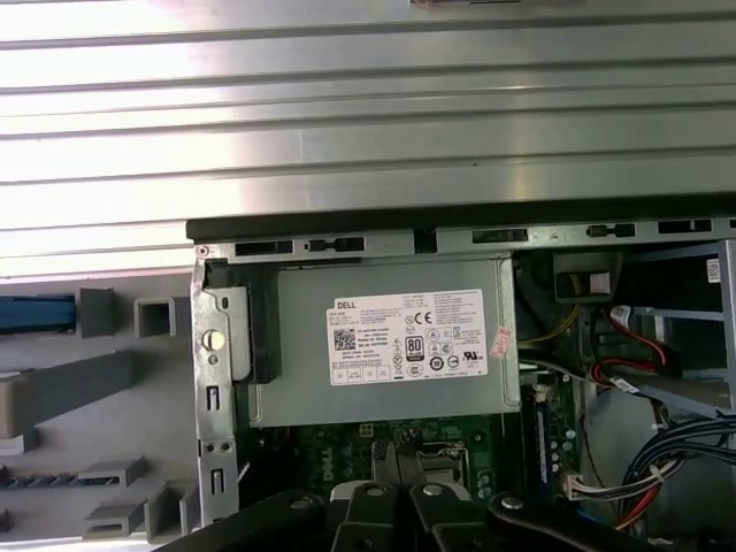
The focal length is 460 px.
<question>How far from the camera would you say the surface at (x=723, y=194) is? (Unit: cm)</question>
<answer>21.7</answer>
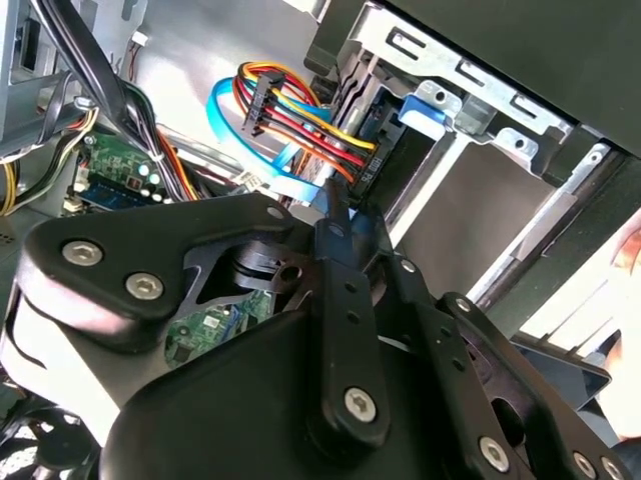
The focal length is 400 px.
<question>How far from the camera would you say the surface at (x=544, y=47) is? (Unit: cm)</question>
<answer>11.7</answer>
